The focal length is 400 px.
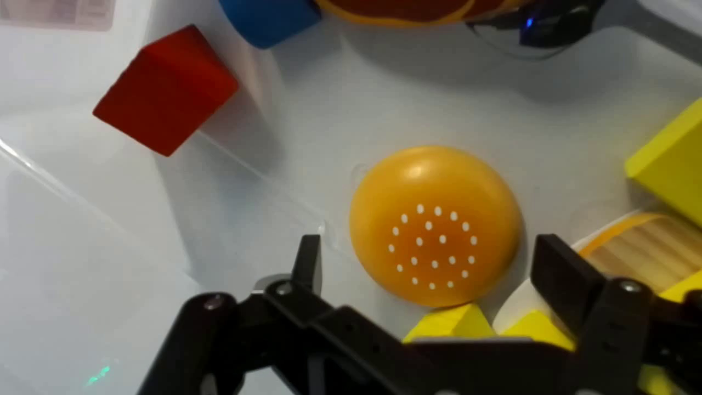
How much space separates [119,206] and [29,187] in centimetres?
7.4

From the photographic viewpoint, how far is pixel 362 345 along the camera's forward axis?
3.38 inches

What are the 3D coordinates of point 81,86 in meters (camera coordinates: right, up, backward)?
(-0.144, 0.060, -0.214)

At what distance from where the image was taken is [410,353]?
83 millimetres

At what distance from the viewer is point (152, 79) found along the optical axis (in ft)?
0.49

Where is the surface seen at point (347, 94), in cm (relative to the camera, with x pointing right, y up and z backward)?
(-0.2, 4.4, -16.8)

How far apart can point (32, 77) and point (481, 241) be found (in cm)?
25.1

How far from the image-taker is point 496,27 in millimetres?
128

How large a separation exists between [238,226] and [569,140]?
0.528ft

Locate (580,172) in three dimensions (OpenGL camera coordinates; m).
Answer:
(0.085, 0.010, -0.150)

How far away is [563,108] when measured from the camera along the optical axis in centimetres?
14.4

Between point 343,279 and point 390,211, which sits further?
point 343,279

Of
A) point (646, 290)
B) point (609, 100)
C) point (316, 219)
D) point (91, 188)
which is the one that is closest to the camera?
point (646, 290)

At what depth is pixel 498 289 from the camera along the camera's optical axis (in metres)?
0.18

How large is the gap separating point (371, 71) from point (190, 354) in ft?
0.39

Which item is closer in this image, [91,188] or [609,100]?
[609,100]

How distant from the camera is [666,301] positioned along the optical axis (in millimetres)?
116

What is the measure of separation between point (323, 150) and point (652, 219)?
0.13m

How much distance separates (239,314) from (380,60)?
0.11m

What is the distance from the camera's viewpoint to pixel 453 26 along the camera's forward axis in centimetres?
14.5

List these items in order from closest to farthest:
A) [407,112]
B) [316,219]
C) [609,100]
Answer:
[609,100]
[407,112]
[316,219]

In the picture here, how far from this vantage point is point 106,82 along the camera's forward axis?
0.21m

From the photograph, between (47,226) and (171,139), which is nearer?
(171,139)
